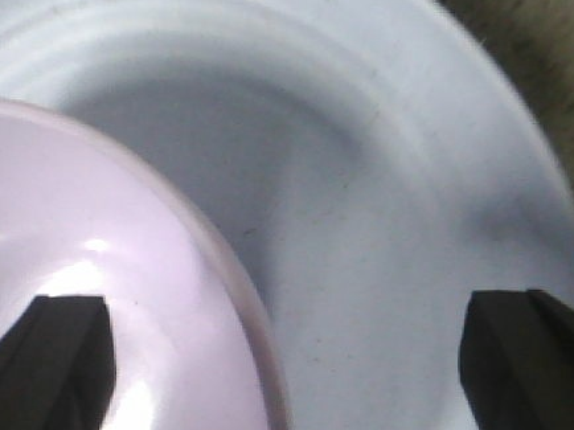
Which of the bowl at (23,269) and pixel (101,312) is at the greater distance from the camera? the bowl at (23,269)
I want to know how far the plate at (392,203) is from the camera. ~16.9 cm
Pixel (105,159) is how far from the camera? ~13.9 cm
